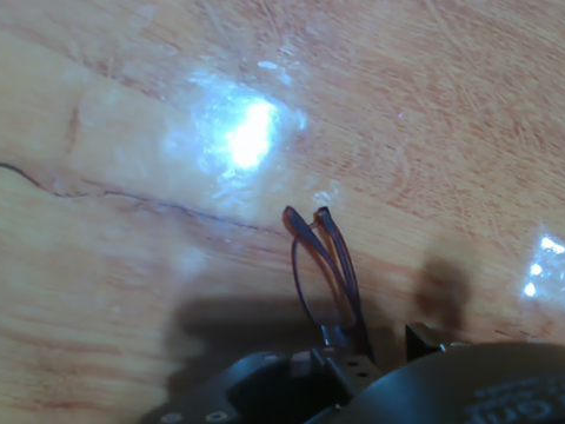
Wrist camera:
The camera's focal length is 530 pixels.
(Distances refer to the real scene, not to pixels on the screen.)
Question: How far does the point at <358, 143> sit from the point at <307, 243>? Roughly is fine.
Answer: Estimated: 5 centimeters.

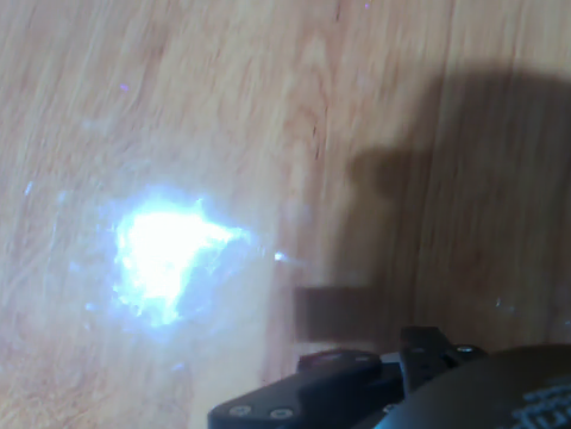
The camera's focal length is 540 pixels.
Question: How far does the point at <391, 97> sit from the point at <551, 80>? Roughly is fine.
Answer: Estimated: 9 centimeters.

